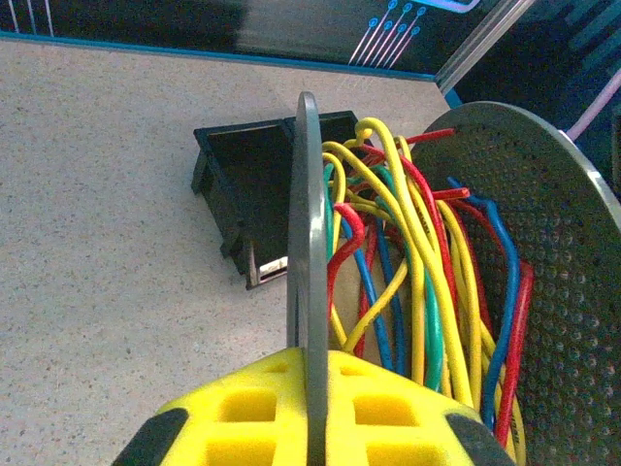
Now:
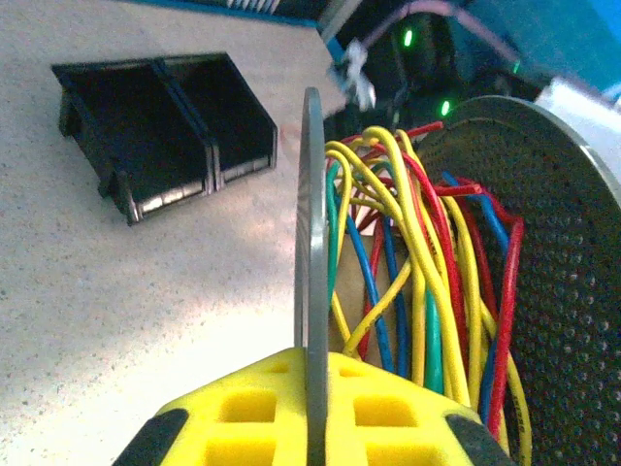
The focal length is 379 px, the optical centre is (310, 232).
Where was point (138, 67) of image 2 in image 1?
[269, 128]
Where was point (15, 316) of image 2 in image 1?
[135, 377]
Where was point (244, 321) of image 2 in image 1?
hidden
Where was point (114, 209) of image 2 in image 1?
[233, 269]
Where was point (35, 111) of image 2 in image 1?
[173, 169]
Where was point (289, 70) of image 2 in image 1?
[408, 125]
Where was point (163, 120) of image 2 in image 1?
[287, 180]
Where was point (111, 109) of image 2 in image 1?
[238, 167]
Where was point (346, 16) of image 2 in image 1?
[469, 68]
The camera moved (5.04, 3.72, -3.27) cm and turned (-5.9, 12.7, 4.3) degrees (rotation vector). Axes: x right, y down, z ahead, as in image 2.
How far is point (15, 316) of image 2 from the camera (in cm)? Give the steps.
Same point in image 1: (135, 377)
Lens distortion: small
With the camera's turn undone = (135, 377) rotated by (5.9, -12.7, -4.3) degrees = (41, 367)
Parallax in y = 367 - 316 = 51 px
Pixels from centre = 367 - 232 = 135 px
Depth = (focal length * move down - pixels from centre * move ahead) / parallax = (379 * 3.72 - 135 * (-3.27)) / 51 = (1409.88 - (-441.45)) / 51 = 1851.33 / 51 = 36.3 cm
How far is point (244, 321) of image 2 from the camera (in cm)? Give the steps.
Same point in image 1: hidden, so can't triangulate
Estimated depth: about 48.5 cm
